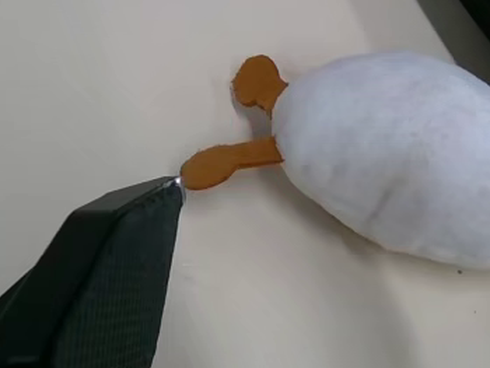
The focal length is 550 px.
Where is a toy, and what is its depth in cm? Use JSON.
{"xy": [417, 158], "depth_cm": 14.9}
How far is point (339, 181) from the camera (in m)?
0.16
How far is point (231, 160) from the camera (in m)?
0.17
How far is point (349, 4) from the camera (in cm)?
23.9
